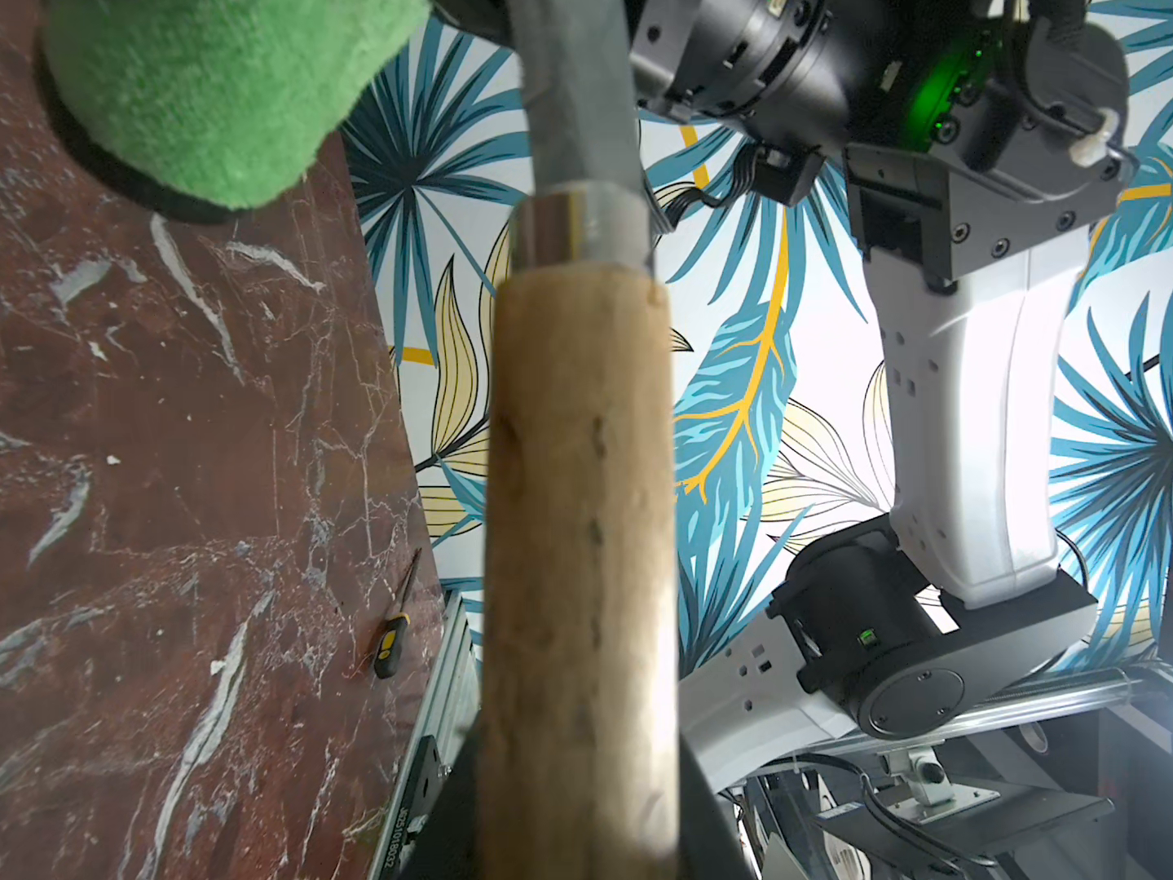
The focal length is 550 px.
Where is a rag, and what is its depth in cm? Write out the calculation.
Position in the image: (223, 65)
Opposite edges: (78, 121), (428, 5)
Span in pixels = sqrt((428 - 78)^2 + (121 - 5)^2) = 369 px
Physical span ≈ 6.7 cm
Distance = focal length * physical span / span in pixels = 550 * 6.7 / 369 = 10.0 cm
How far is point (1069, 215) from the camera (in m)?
0.197
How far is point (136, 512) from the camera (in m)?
0.221
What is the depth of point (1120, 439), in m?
0.691
